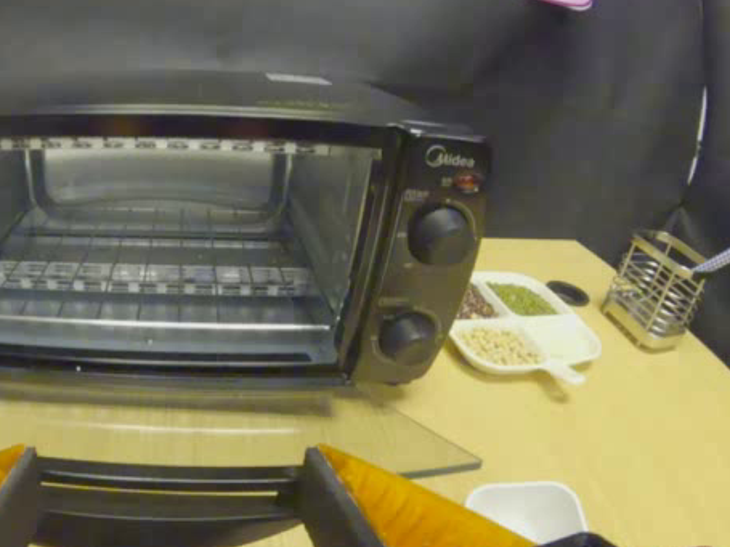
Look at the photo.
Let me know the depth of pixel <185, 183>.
449 mm
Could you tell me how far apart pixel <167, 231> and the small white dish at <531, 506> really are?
366 mm
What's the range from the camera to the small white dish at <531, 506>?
236 mm
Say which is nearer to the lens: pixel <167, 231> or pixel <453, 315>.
pixel <453, 315>
